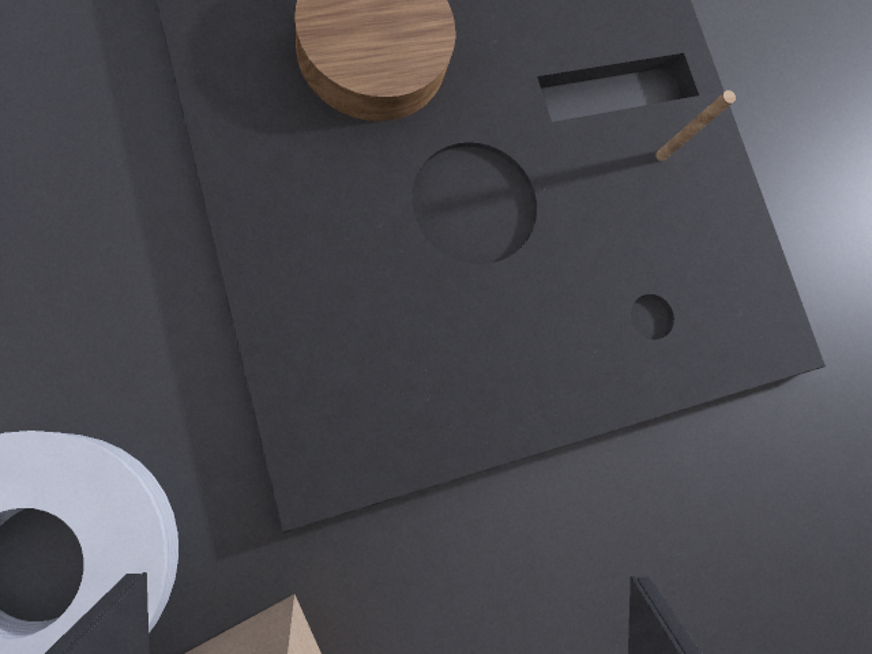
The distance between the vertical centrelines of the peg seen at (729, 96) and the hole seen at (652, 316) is 61mm.
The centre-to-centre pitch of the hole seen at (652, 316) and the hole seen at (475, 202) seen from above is 73mm.
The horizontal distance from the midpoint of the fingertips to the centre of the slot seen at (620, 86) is 191mm.
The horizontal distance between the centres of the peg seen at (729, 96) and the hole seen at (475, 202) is 74mm.
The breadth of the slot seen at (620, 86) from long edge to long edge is 18mm.
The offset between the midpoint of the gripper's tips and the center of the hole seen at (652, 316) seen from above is 127mm.
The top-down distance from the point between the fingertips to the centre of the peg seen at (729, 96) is 177mm.
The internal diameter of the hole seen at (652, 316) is 16mm.
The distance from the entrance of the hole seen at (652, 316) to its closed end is 3mm.
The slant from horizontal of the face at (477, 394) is 0°.
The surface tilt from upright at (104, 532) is 90°.
